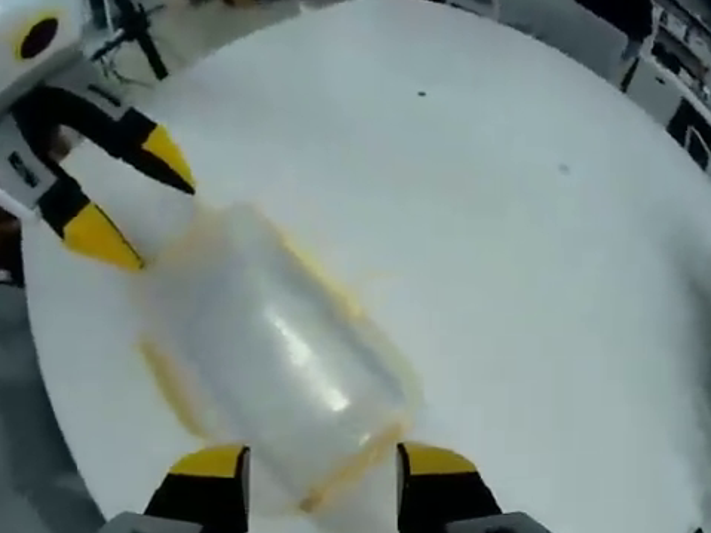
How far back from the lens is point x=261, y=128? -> Roughly 14.0 in.
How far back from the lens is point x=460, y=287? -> Roughly 9.7 in.
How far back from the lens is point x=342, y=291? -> Roughly 9.7 in.
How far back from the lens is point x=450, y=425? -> Roughly 7.8 in.
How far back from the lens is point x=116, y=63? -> Roughly 24.6 in.
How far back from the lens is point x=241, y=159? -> Roughly 12.9 in.
